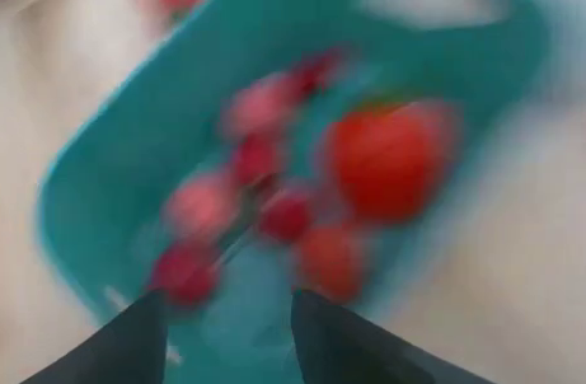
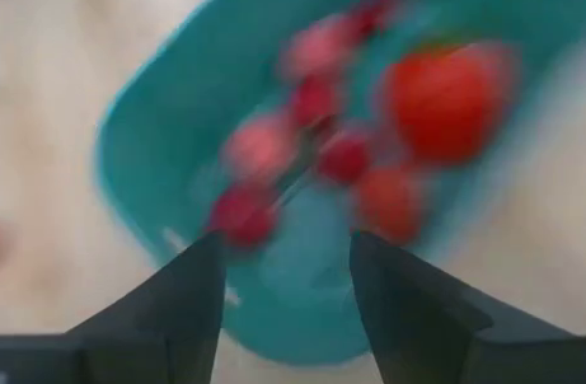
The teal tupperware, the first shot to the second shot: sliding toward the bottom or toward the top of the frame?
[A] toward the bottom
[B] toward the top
B
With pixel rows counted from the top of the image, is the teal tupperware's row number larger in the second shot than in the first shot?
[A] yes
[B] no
B
